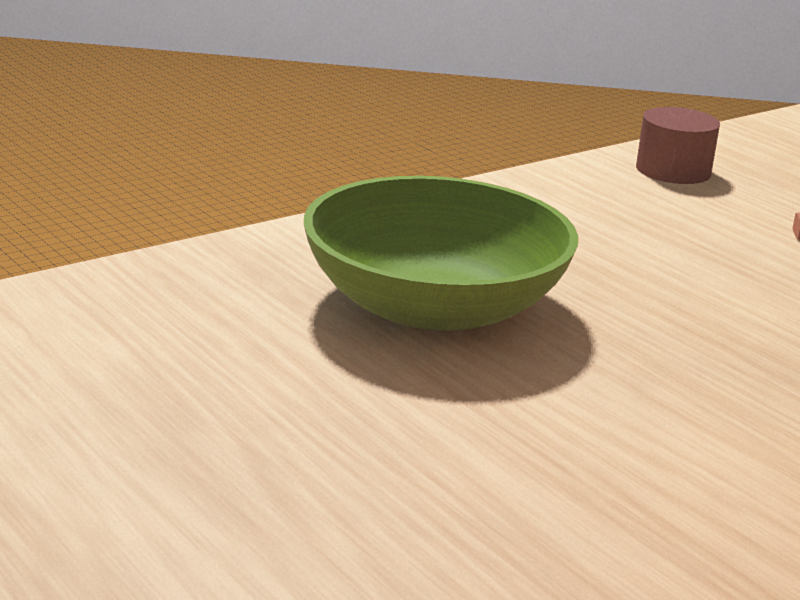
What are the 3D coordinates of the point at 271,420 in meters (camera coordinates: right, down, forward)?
(-0.038, 0.036, 0.413)

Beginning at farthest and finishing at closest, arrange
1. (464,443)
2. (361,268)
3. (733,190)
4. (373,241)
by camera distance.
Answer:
(733,190) > (373,241) > (361,268) > (464,443)

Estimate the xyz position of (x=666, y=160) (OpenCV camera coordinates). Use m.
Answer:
(0.118, -0.062, 0.613)

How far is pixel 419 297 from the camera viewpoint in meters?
0.44

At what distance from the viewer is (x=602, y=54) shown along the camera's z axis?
3.38 m

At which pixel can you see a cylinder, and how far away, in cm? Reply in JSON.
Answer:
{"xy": [677, 145], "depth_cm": 60.9}

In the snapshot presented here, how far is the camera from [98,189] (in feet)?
8.54

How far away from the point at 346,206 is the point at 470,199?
0.157 feet

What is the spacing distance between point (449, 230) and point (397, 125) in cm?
255.5

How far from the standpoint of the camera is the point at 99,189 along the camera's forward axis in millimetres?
2605

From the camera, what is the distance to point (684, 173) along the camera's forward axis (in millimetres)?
614

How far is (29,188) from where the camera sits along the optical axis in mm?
2587

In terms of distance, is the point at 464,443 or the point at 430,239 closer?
the point at 464,443

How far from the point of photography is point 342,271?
1.479 feet

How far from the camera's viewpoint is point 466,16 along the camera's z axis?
3.36 metres

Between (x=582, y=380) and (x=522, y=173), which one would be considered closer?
(x=582, y=380)

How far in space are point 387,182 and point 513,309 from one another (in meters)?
0.09

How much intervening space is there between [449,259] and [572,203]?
9.5 centimetres
